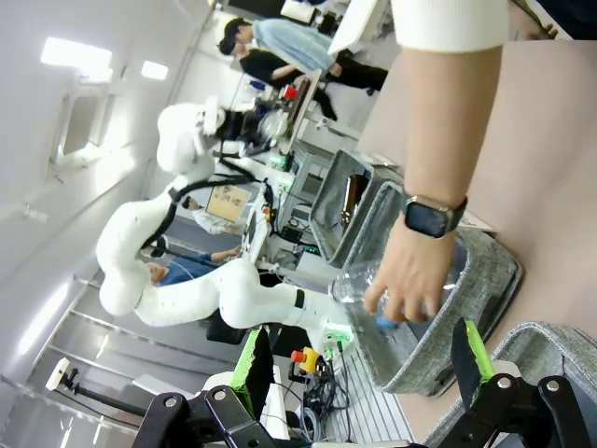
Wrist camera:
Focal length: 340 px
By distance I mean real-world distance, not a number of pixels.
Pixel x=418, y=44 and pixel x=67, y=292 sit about 397.1 cm from each other.
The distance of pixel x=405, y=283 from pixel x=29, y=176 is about 265.7 cm.
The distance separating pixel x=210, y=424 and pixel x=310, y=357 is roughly 101.4 cm.
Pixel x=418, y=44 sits 22.2 cm from the camera.
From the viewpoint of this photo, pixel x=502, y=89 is 42.2 cm away.
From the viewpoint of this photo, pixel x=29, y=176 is 194.6 cm away.
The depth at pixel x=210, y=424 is 8.8 cm.
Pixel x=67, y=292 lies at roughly 313.7 cm from the camera.
